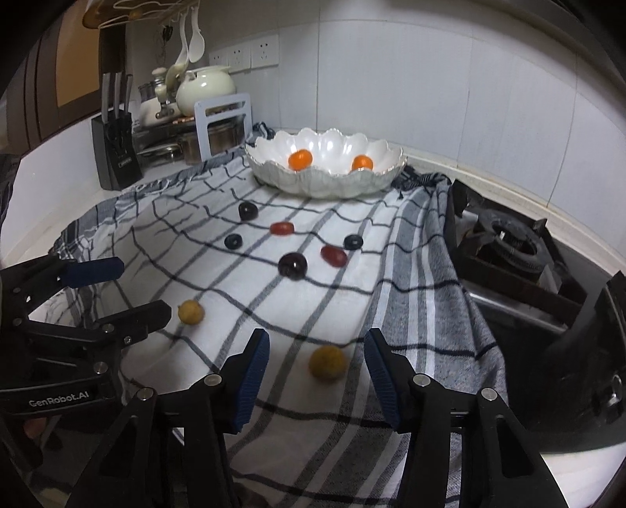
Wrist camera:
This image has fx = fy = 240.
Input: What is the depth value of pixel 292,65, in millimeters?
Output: 425
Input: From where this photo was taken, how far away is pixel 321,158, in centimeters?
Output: 47.8
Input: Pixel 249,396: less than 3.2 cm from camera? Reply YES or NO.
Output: NO
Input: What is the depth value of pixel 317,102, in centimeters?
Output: 47.4
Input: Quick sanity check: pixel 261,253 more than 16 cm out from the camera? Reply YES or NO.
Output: YES
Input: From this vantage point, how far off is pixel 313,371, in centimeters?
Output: 15.7
